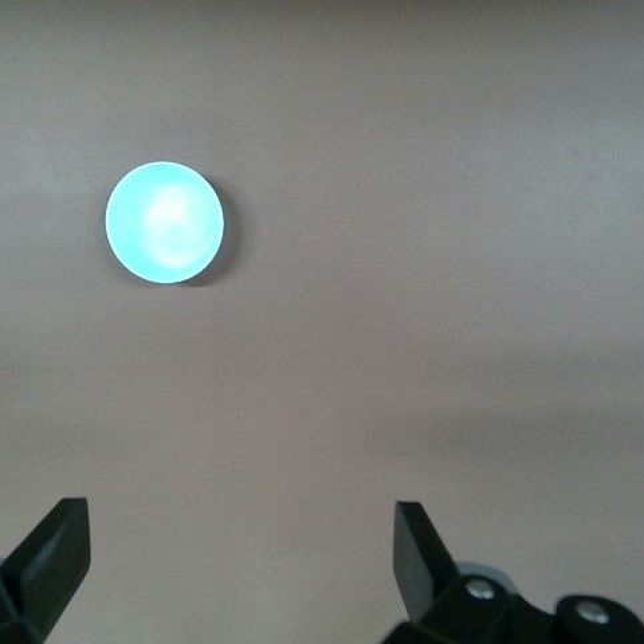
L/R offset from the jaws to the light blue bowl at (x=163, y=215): Left 11 cm.
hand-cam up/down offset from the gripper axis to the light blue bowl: Up 13 cm.
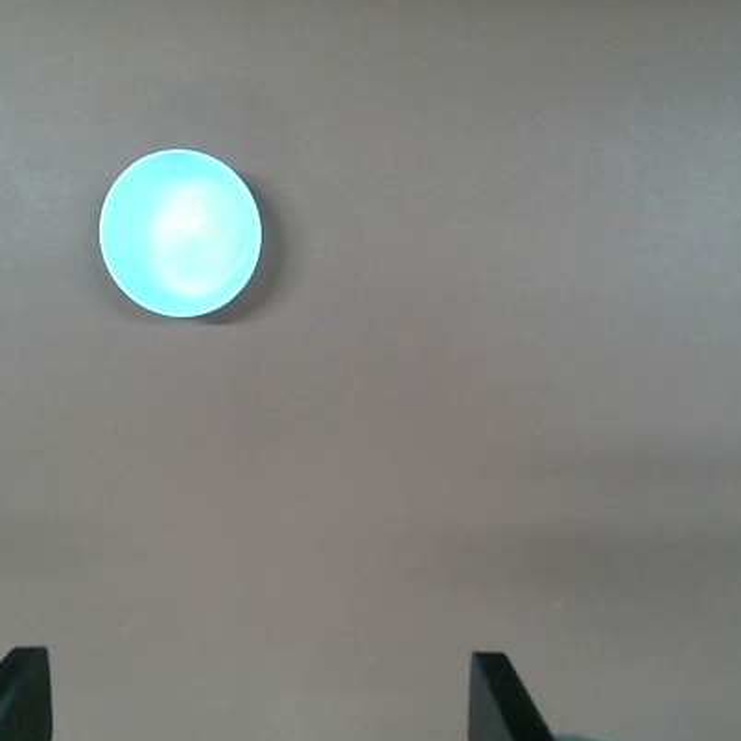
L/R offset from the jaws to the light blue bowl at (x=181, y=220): Left 9 cm.
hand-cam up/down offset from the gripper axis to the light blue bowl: Up 16 cm.
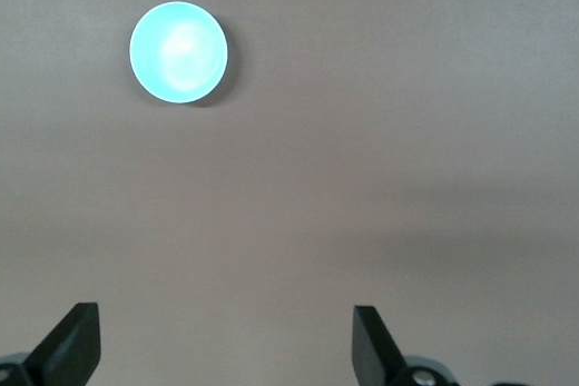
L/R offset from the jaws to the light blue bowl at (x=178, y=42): Left 9 cm.
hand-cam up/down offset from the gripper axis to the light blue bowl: Up 16 cm.
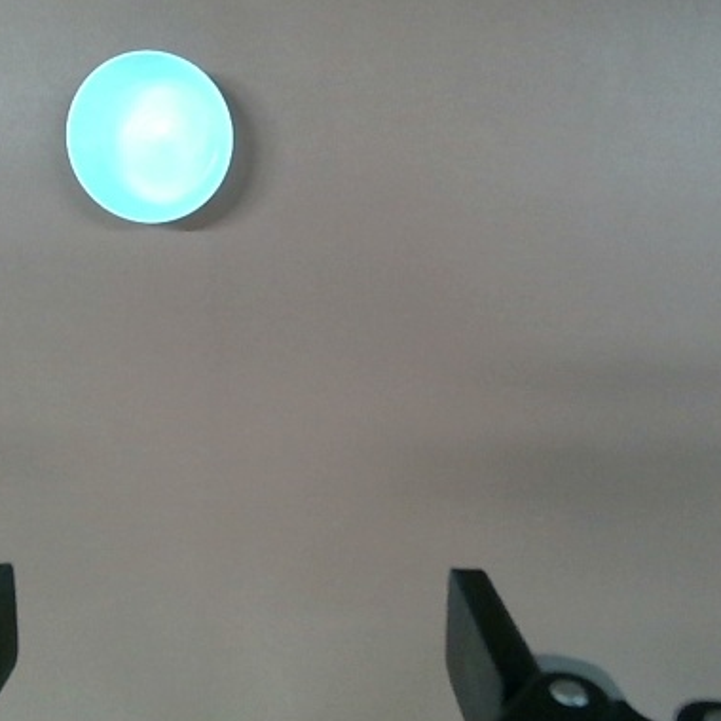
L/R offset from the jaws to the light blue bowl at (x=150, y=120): Left 9 cm.
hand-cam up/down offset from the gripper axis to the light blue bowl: Up 16 cm.
